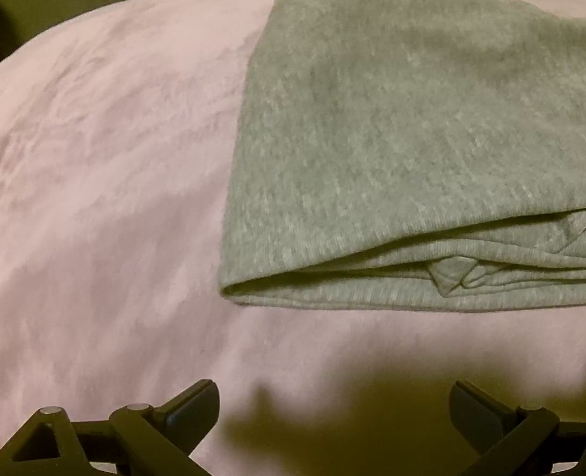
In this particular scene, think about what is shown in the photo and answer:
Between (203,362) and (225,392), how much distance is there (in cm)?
2.2

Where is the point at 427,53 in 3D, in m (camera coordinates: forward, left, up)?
(0.236, -0.085, 0.124)

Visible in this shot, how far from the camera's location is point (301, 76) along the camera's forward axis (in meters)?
0.221

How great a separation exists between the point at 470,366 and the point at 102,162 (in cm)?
31.5

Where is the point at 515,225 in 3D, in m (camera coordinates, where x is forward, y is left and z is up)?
(0.167, -0.103, 0.008)

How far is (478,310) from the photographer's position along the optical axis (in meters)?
0.196

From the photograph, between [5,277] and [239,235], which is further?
[5,277]

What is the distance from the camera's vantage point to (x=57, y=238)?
0.273 metres

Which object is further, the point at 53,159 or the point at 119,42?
the point at 119,42

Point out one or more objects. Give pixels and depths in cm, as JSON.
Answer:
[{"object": "pink blanket", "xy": [64, 201], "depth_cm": 29.7}]

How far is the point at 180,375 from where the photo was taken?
212mm

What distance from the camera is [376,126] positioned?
0.216 meters

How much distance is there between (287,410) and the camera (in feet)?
0.629

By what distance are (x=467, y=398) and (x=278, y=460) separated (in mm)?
109

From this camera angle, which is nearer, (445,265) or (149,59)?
(445,265)

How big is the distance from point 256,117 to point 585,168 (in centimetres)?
18.2

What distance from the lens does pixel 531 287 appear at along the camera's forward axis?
0.614 feet

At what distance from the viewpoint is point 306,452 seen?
179 millimetres
